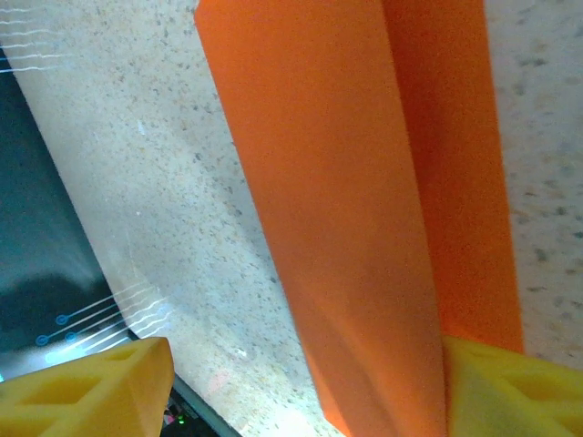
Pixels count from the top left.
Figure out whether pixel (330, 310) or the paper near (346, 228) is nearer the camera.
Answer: the paper near (346, 228)
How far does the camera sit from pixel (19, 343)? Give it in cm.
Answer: 62.6 centimetres
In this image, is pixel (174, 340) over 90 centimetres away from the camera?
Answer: no
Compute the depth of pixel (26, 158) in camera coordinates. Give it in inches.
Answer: 24.5 inches
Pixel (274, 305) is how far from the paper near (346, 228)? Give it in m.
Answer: 0.084 metres
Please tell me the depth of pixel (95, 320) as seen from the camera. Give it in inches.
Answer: 27.2 inches
